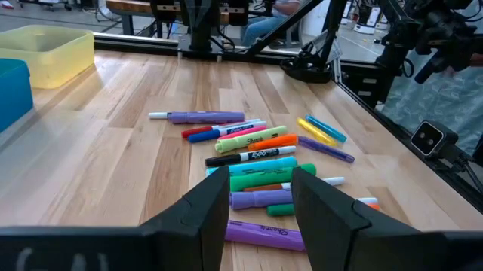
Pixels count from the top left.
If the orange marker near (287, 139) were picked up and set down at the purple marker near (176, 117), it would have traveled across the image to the left.
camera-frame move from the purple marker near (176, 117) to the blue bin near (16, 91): 21.5 centimeters to the left, 3.2 centimeters up and 5.2 centimeters back
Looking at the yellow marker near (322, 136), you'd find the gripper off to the left in this shot.
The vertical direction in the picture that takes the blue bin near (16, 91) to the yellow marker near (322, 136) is down.
